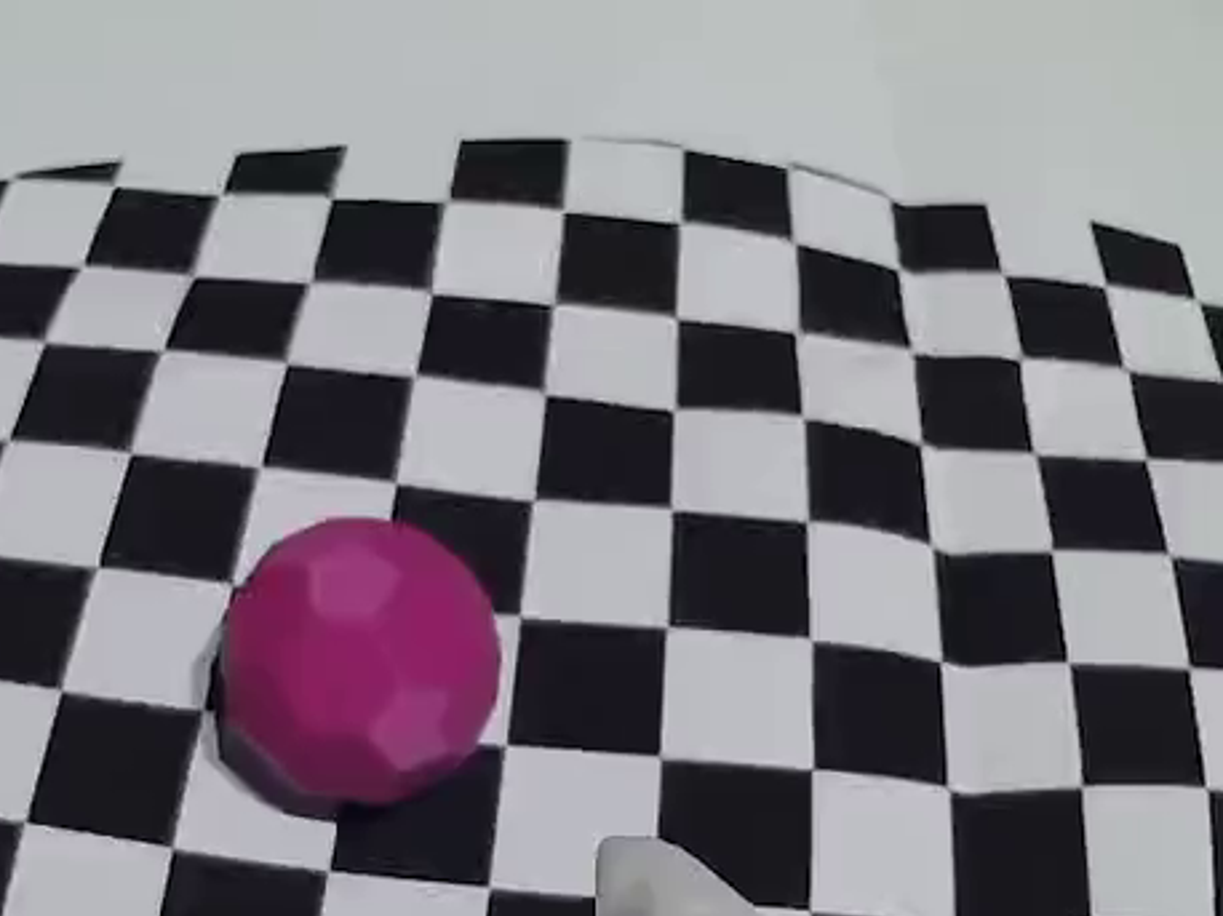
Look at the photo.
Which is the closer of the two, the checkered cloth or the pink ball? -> The pink ball.
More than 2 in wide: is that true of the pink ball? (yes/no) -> No.
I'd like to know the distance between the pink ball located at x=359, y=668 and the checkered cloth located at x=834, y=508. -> 3.3 in.
